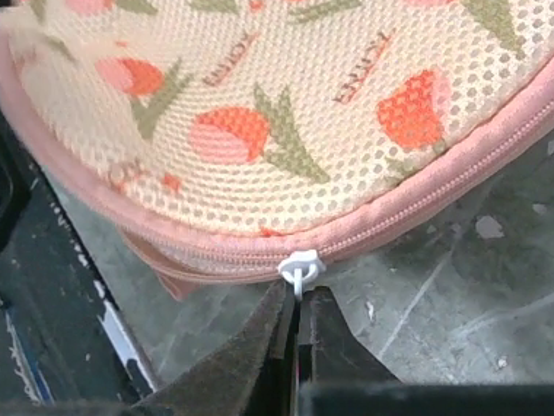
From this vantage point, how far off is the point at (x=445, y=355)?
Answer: Maybe 180 millimetres.
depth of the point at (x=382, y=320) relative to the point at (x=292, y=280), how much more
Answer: The point at (x=382, y=320) is farther by 60 millimetres.
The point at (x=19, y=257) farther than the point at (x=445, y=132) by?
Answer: It's 220 millimetres farther away.
